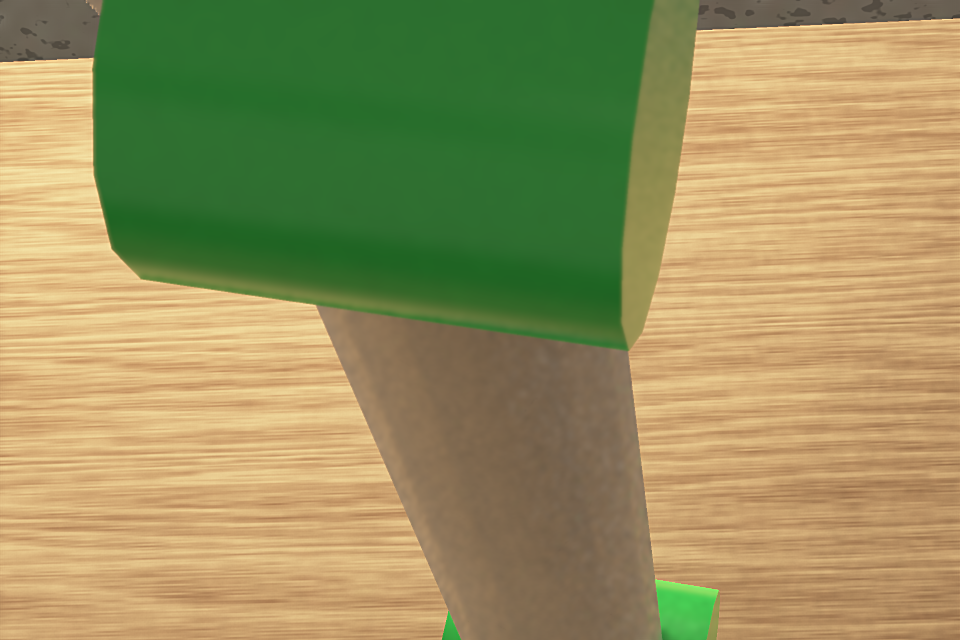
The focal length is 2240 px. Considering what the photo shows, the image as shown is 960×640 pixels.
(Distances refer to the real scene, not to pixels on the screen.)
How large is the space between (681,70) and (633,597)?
7.60 inches

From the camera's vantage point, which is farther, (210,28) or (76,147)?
(76,147)

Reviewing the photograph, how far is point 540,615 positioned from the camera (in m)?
0.442

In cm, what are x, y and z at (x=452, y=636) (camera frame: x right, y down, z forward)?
(-0.7, 8.0, 56.6)

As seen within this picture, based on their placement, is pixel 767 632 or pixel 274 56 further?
pixel 767 632

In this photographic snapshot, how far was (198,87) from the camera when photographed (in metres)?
0.266

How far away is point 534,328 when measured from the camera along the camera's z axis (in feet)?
0.928

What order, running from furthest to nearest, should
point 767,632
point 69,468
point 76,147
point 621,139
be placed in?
point 76,147 → point 69,468 → point 767,632 → point 621,139

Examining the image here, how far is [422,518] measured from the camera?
1.328 feet

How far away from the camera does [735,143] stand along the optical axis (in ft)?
2.870

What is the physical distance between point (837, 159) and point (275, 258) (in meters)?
0.615

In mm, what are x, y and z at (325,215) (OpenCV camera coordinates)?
(-19, -13, 269)

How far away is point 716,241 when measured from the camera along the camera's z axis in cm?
85.4

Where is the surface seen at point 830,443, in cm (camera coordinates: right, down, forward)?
(12.7, 4.5, 81.0)

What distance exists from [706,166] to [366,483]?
7.25 inches

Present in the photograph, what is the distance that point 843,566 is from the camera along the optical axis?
0.787 meters

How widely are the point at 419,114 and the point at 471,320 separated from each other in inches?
1.35

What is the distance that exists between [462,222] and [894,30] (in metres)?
0.659

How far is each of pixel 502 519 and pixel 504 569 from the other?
0.030m

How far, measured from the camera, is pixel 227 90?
26.5cm

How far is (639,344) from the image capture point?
0.836 meters

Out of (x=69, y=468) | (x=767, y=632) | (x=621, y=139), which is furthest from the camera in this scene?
(x=69, y=468)

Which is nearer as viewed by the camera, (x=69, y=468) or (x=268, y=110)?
(x=268, y=110)
